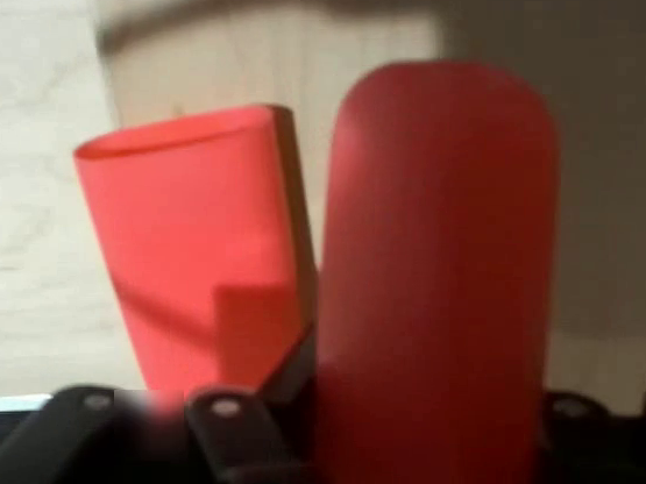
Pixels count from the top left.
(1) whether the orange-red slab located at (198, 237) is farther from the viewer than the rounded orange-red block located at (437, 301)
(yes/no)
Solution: Yes.
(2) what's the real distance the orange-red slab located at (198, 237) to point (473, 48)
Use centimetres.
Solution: ~6.9 cm.
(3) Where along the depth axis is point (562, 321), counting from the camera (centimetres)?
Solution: ~21.8 cm.
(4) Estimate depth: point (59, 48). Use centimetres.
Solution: ~25.2 cm.
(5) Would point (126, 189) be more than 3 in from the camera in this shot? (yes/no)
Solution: Yes.
